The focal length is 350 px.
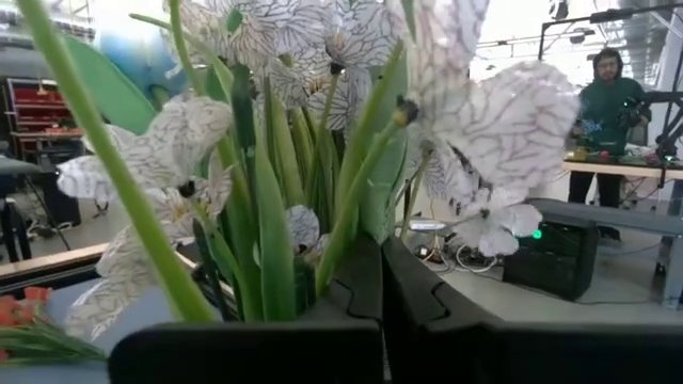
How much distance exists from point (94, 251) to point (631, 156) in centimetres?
283.8

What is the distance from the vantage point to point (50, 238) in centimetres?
292.7

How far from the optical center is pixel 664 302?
2.09 m

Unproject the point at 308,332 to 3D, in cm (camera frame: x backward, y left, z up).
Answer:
(-3.5, 0.4, -1.4)

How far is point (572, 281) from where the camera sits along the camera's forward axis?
2.09 m

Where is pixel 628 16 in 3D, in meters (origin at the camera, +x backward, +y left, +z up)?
(-2.822, -2.333, 1.466)

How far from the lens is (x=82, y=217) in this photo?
3.44 m

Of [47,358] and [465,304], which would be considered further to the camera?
[47,358]

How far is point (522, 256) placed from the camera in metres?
2.25

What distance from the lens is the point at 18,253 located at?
1082 millimetres

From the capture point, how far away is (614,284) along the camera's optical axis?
7.628 ft

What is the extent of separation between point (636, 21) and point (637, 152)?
1.32m

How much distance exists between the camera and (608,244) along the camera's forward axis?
282.3 centimetres

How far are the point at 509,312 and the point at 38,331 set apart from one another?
2.12 meters

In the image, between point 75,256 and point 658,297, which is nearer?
point 75,256

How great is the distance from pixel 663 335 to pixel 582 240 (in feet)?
8.04

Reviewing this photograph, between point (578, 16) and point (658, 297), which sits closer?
point (658, 297)
